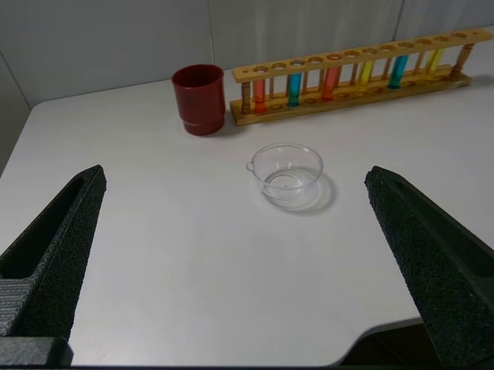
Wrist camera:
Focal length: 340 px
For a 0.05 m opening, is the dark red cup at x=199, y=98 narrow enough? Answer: No
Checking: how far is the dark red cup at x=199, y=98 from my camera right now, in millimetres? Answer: Around 507 mm.
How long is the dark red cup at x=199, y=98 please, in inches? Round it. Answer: Around 5 in, longest side.
